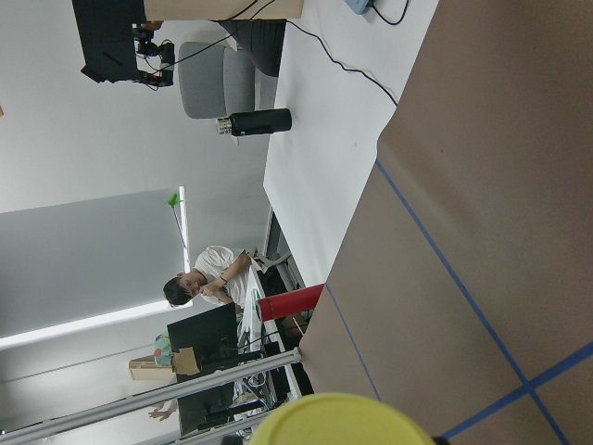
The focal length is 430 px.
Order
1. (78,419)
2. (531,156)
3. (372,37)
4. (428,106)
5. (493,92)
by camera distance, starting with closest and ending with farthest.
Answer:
1. (531,156)
2. (493,92)
3. (428,106)
4. (372,37)
5. (78,419)

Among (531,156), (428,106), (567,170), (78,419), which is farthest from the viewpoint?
(78,419)

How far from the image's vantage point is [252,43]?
136.2 cm

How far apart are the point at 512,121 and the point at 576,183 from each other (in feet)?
0.311

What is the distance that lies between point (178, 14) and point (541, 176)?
2.974ft

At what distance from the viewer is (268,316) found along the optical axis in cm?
117.7

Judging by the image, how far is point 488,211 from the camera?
51.4 cm

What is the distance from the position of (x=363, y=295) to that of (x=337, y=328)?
0.188m

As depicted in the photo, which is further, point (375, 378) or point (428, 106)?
point (375, 378)

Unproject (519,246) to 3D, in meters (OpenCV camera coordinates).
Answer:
(0.249, 0.028, 0.481)

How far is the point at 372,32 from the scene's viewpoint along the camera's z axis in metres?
0.850

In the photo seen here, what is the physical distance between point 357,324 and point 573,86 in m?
0.633

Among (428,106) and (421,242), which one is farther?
(421,242)

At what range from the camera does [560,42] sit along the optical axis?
396mm

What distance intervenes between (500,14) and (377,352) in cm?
62.3

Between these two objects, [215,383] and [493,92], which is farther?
[215,383]

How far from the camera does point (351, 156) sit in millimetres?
1015

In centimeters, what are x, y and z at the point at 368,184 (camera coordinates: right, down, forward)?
(12.5, -6.4, 76.0)

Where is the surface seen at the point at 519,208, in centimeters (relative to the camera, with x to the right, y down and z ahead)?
(24.4, -1.4, 47.2)

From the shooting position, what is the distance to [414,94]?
0.600 meters

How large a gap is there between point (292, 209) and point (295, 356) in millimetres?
475

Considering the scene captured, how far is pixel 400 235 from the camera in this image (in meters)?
0.696

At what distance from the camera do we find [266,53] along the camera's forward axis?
1360mm
